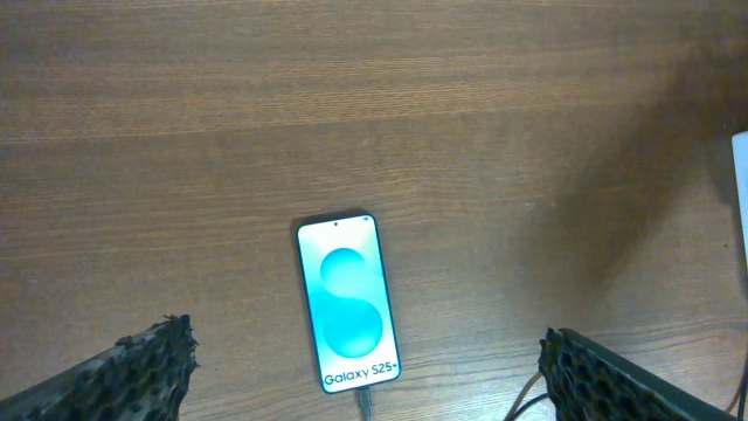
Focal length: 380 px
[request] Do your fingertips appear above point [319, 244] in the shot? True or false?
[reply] False.
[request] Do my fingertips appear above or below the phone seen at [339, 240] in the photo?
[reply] Below.
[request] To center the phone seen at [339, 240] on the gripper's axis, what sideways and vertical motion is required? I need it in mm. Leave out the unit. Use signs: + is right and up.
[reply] [-32, -107]
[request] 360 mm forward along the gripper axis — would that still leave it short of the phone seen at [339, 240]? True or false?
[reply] False.
